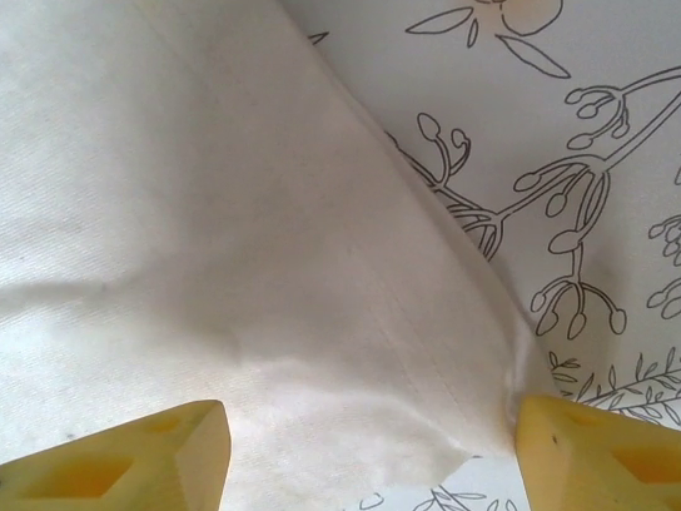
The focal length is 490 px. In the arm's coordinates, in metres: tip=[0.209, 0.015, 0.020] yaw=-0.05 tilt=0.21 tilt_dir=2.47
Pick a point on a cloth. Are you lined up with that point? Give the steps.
Cloth: at (194, 224)
Going straight down, the gripper lands at: (380, 386)
Error right in the image ≈ -0.037 m
Error up in the image ≈ 0.035 m
Image right, in the arm's axes = (cos(yaw), sin(yaw)) = (cos(-0.05), sin(-0.05)) = (0.999, -0.050)
Image up, in the arm's axes = (-sin(yaw), cos(yaw)) = (0.050, 0.999)
Move = error right · image right + error up · image up = -0.037 · (0.999, -0.050) + 0.035 · (0.050, 0.999) = (-0.035, 0.037) m
Target = tip + move = (0.209, 0.015) + (-0.035, 0.037) = (0.174, 0.052) m
Length of the move = √((-0.035)² + 0.037²) = 0.051 m
Lined up (within 0.02 m)? 0.051 ≥ 0.02, so no
